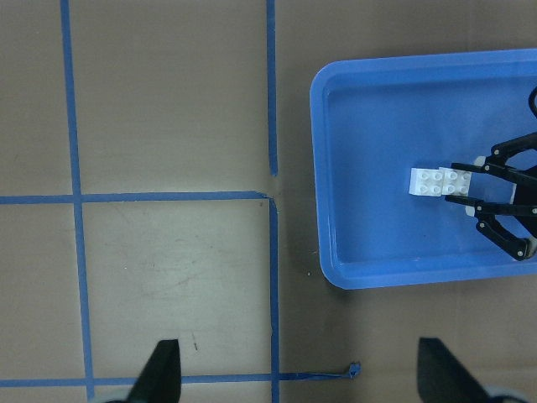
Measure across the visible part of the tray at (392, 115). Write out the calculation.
True span ≈ 26.5 cm
Edges: (422, 56), (436, 281)
Span in the image = sqrt((436 - 422)^2 + (281 - 56)^2) = 225 px
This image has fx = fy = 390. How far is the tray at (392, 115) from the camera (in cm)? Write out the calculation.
Distance = focal length * true span / span in the image = 390 * 26.5 / 225 = 45.9 cm
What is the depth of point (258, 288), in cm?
49.6
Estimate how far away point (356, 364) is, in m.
0.507
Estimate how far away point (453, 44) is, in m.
0.469
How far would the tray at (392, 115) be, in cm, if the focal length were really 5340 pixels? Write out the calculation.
Distance = focal length * true span / span in the image = 5340 * 26.5 / 225 = 628.9 cm
